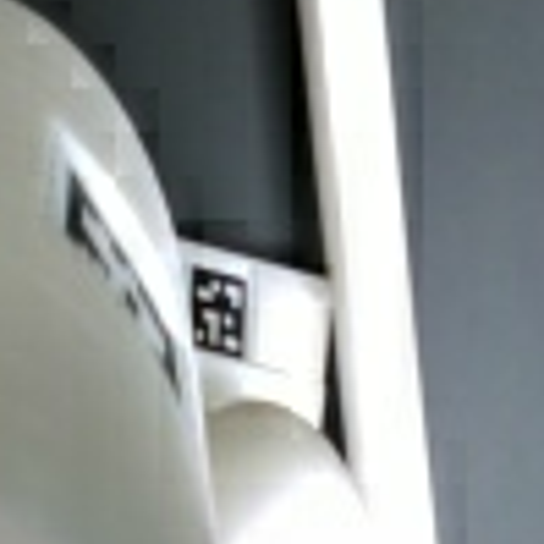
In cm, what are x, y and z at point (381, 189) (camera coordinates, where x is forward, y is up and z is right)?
(29.9, 1.5, 3.7)

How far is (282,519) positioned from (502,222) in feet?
0.554

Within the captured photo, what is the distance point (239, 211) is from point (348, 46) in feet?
0.177

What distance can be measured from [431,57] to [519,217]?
0.159 feet

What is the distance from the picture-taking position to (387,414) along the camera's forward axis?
0.303 meters

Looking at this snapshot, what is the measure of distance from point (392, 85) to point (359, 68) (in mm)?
38

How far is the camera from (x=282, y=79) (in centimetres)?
32.2

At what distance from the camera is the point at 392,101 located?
1.085ft

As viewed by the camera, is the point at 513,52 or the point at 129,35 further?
the point at 513,52

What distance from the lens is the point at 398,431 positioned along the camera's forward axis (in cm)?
30.4

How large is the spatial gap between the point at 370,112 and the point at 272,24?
4.5 centimetres

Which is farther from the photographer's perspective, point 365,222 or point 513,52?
point 513,52

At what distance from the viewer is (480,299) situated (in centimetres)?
34.1

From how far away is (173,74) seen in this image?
0.314 meters

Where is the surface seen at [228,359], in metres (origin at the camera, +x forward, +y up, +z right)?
(0.298, -0.017, -0.015)

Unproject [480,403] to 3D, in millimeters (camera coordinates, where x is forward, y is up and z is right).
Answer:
(343, -29, 79)

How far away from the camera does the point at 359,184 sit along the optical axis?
298 mm

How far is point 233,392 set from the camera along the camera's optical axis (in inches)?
11.65

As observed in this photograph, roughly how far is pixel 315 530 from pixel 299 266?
128 millimetres

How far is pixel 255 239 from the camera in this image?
323 mm
